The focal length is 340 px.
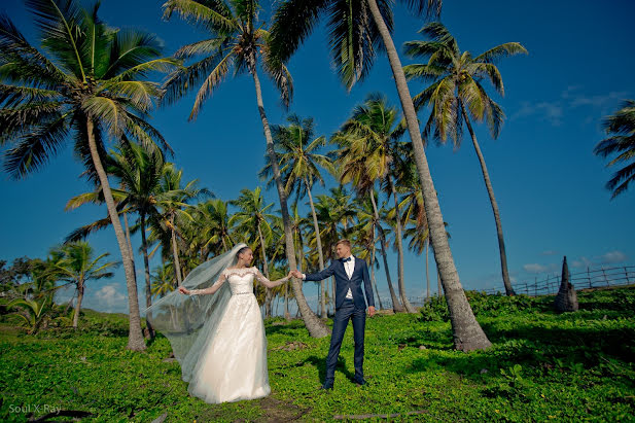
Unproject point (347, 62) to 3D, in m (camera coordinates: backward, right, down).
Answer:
(-10.63, 0.95, -4.74)

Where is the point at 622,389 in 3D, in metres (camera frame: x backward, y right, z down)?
(-3.91, 3.56, 2.08)

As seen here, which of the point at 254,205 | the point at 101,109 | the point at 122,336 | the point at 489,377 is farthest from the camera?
the point at 254,205

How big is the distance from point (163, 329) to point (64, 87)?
1147cm

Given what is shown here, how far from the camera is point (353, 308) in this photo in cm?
544

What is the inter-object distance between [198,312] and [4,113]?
11.2 meters

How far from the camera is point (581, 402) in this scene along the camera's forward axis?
12.5 feet

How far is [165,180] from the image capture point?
2612cm

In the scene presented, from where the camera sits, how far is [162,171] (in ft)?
70.0

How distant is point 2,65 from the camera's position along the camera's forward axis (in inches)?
444

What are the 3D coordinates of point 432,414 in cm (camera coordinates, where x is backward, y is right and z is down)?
(-409, 141, 247)

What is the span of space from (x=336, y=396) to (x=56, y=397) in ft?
14.2

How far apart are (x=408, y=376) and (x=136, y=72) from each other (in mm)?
14913

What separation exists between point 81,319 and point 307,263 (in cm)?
2218

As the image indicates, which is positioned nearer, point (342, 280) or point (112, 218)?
point (342, 280)

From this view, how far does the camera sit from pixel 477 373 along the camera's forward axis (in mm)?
5293

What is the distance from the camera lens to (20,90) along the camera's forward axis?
38.6 ft

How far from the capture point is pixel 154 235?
2700 centimetres

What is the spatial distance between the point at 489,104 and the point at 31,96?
66.5 feet

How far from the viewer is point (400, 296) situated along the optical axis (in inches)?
901

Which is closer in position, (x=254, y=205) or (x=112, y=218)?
(x=112, y=218)

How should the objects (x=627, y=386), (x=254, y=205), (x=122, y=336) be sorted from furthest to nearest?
(x=254, y=205) > (x=122, y=336) > (x=627, y=386)

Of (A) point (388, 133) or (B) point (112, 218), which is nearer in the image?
(B) point (112, 218)
